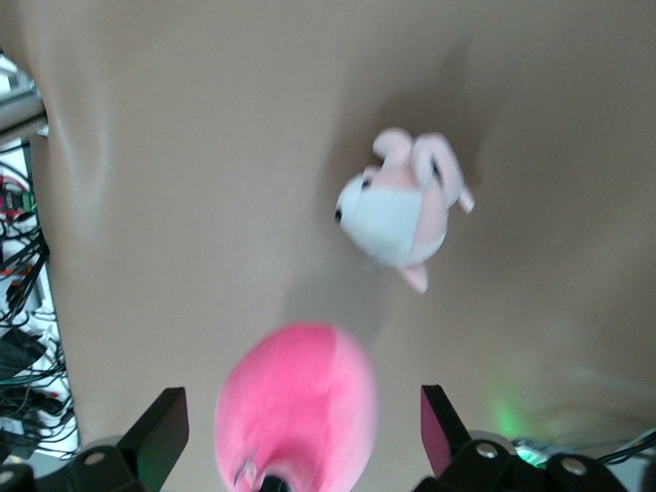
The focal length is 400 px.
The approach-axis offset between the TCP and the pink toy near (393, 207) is 22 centimetres.
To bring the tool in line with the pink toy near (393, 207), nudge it right.
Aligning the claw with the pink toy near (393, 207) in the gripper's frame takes 7 centimetres right and 7 centimetres up.
